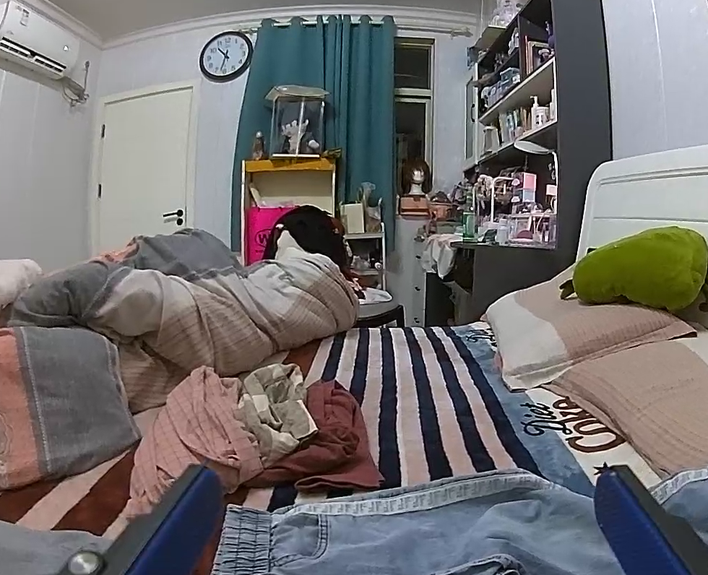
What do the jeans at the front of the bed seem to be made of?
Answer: They seem to be made of denim.
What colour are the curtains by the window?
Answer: Teal
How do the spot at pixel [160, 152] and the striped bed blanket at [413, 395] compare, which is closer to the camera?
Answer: striped bed blanket at [413, 395]
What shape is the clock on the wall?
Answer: The clock is round.
